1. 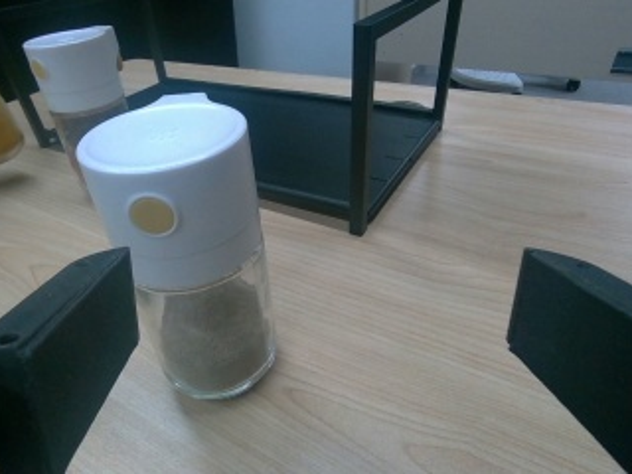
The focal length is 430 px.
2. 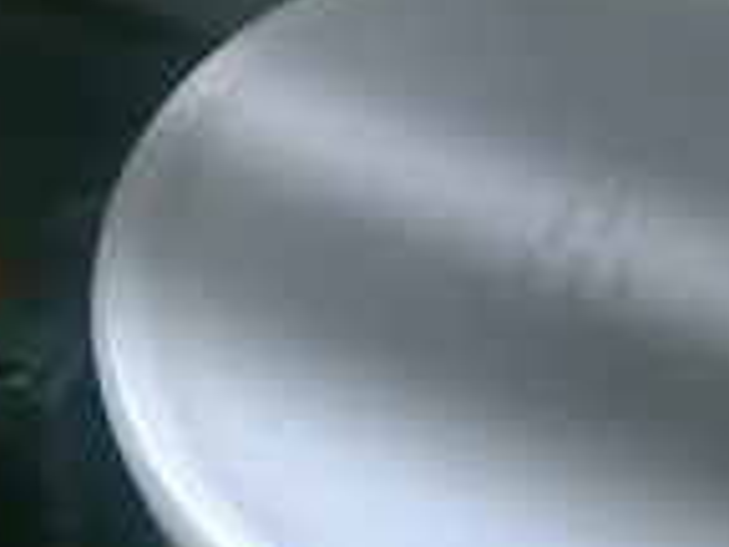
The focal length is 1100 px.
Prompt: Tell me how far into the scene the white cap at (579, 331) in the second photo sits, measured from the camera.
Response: About 6.9 cm.

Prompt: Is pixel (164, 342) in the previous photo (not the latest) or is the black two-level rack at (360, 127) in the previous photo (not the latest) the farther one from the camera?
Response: The black two-level rack at (360, 127) in the previous photo (not the latest).

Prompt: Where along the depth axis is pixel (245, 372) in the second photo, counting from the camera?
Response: About 6.9 cm.

